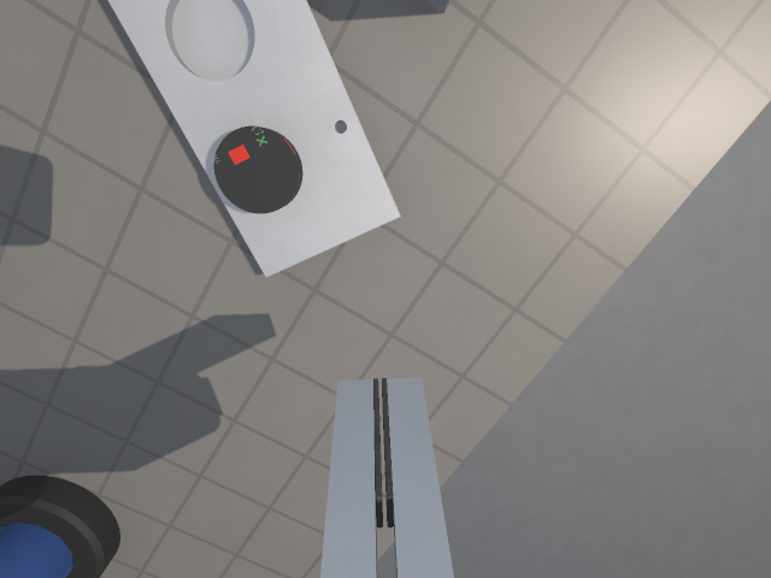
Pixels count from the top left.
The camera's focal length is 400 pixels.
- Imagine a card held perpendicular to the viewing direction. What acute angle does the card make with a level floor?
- Approximately 18 deg.
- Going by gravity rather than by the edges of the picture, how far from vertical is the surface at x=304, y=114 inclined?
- Approximately 90 deg.
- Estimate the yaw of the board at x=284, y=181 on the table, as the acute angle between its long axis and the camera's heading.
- Approximately 24 deg.
